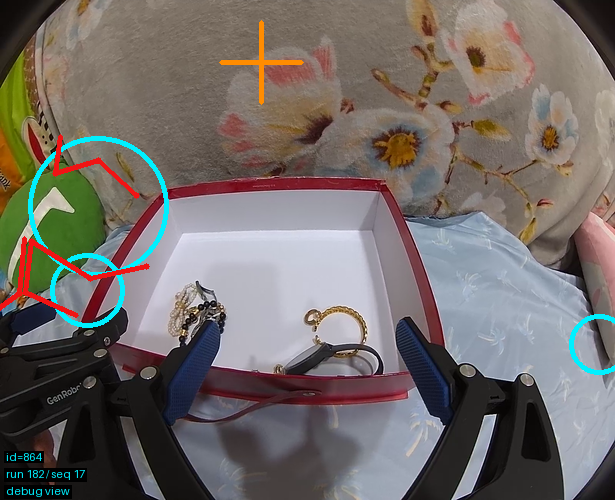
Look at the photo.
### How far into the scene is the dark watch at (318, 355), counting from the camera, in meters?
about 0.191 m

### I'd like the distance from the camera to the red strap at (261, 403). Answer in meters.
about 0.187 m

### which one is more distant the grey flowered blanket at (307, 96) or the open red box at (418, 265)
the grey flowered blanket

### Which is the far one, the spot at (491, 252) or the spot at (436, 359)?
the spot at (491, 252)

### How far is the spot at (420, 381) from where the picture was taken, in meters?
about 0.076 m

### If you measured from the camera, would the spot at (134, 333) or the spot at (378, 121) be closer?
the spot at (134, 333)

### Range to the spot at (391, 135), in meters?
about 0.286 m

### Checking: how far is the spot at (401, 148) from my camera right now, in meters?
about 0.300 m

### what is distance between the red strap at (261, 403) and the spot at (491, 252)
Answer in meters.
about 0.405 m

